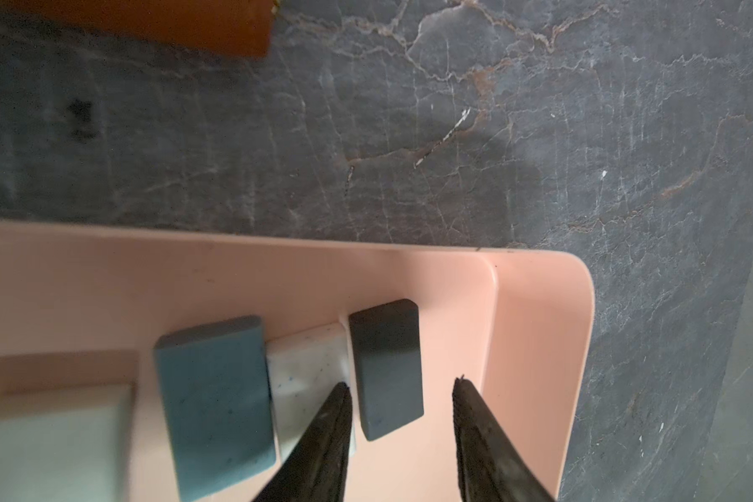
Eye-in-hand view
- Distance and direction, both horizontal and vertical, from the gripper's aim to the dark grey eraser seen at (386, 368)? (Unit: centimetres)
- 0.5 cm left; 0.9 cm up
- Distance and direction, both horizontal and vertical, from the gripper's aim to the white eraser seen at (305, 371)?
a. 2.9 cm right; 1.8 cm up
b. 2.9 cm left; 1.8 cm up
- b
- Could you tell me how far to the left or right the blue eraser seen at (216, 405) is from the fingers?
a. 4.8 cm left
b. 4.8 cm right
- a
- How far past the fingertips, in the pointing direction, is the dark grey eraser seen at (386, 368)? (Unit: centimetres)
- 0.5 cm
